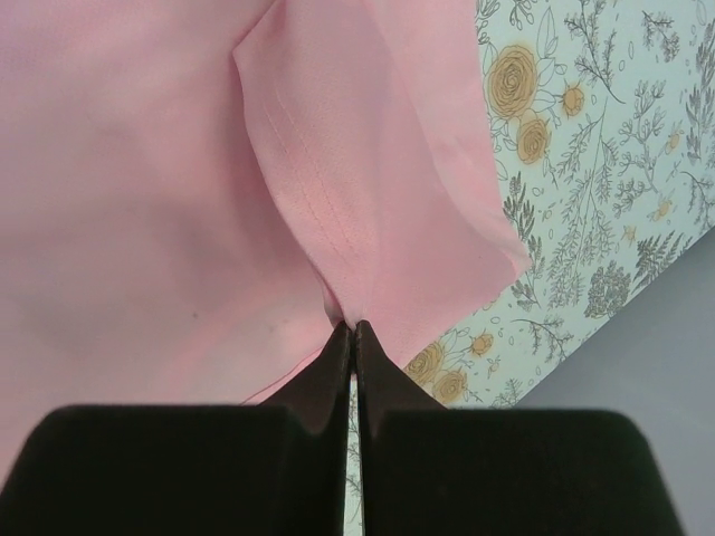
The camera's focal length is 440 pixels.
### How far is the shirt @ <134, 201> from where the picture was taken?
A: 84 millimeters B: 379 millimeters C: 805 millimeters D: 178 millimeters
D

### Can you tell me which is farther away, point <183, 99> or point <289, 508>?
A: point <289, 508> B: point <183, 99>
B

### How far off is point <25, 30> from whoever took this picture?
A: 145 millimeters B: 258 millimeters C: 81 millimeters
A

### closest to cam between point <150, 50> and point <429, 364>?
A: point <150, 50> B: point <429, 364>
A

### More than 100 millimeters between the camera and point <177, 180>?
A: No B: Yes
B

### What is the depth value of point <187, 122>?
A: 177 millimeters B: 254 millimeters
A

